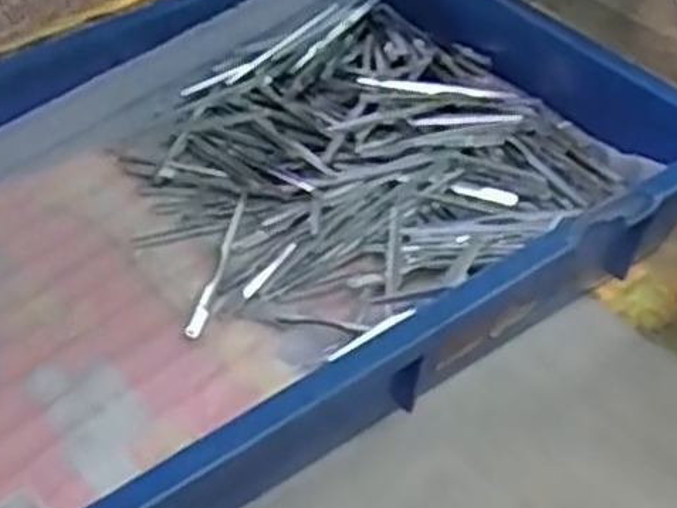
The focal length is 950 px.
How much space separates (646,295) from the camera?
0.505 meters

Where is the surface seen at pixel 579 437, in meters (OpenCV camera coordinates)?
(0.110, 0.084, 0.441)

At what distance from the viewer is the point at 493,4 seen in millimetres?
577

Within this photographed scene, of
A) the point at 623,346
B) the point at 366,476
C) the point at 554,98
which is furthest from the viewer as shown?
the point at 554,98

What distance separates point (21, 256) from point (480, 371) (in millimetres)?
248

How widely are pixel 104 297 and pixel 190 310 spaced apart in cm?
4.7

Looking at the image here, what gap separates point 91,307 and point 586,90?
0.961 feet

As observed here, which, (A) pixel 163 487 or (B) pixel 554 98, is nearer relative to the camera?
(A) pixel 163 487

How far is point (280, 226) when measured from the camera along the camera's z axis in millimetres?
512

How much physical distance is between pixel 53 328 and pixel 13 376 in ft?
0.110

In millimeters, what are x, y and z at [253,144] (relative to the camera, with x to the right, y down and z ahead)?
(-49, -63, 545)

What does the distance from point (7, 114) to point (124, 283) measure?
118 mm

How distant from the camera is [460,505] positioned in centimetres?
41.2

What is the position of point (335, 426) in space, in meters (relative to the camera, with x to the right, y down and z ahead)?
(-0.001, 0.074, 0.405)

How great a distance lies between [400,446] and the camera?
431mm

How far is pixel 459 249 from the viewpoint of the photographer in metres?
0.490

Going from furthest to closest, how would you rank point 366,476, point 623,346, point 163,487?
point 623,346 > point 366,476 > point 163,487

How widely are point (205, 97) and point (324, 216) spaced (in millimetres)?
118

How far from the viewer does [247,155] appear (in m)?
0.542

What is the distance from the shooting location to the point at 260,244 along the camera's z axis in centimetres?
50.6

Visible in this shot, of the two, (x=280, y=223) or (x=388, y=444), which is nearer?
(x=388, y=444)

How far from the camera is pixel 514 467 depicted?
1.404 feet

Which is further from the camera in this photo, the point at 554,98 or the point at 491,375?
the point at 554,98
